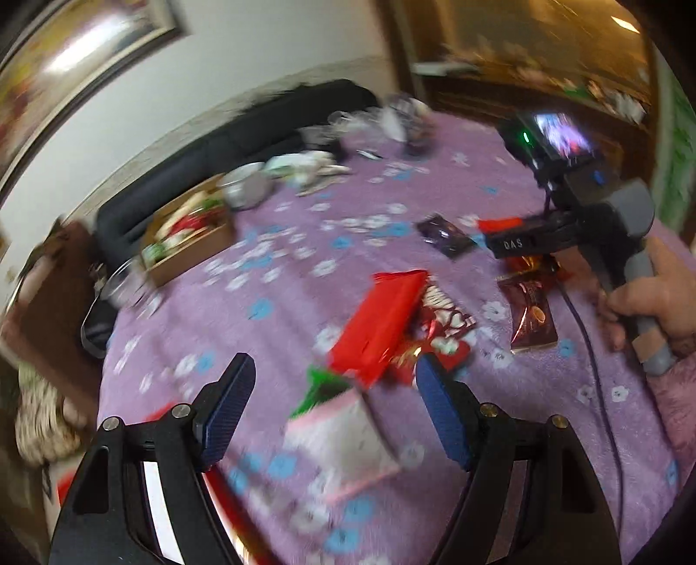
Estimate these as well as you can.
Taking depth into account, the surface at (x=510, y=465) and the surface at (x=259, y=78) are 180.6 centimeters apart.
Taking depth into account, the surface at (x=543, y=156) and the surface at (x=152, y=356) are 43.2 centimeters apart.
Taking depth into account, the surface at (x=291, y=202) and the surface at (x=239, y=74) are 140.7 centimeters apart.
Measured from the camera, the surface at (x=152, y=356) is 27.0 centimeters away.
The surface at (x=259, y=78) lies at roughly 120.7 centimeters from the camera.
The surface at (x=543, y=156) sits 12.2 centimeters from the camera.
The image puts the surface at (x=510, y=465) at a depth of 4.5 centimeters.
